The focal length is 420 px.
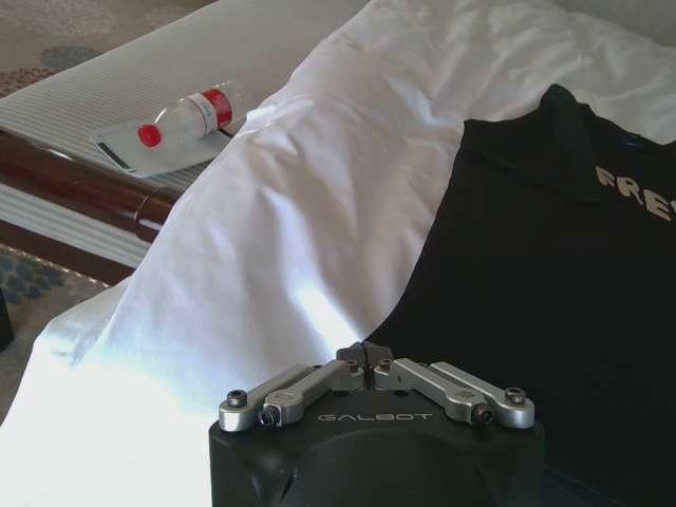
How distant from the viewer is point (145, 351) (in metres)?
0.242

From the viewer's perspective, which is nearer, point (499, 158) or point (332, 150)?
point (332, 150)

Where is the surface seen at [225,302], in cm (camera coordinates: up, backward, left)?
(-2.8, -27.2, 7.4)

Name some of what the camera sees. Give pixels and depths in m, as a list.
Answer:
- bottle (191, 115): 0.650 m
- black T-shirt (549, 275): 0.394 m

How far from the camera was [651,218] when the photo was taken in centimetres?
51.4

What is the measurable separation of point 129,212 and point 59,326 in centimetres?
15.6

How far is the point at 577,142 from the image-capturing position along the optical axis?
21.58 inches

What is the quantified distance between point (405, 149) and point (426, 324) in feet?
0.839

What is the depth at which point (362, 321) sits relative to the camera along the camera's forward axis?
0.310 meters

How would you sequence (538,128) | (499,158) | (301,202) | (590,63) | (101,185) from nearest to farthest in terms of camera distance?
(301,202)
(101,185)
(499,158)
(538,128)
(590,63)

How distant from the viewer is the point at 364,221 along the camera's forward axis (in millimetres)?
383

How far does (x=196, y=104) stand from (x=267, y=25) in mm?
591

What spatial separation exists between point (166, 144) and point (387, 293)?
46.5 centimetres

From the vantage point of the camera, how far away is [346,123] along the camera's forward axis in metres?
0.434

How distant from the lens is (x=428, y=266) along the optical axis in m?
0.364

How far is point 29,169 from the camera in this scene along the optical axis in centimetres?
38.2

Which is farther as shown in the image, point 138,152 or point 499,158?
point 138,152

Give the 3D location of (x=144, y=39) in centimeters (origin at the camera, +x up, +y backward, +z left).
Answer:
(47.8, -89.8, 42.4)
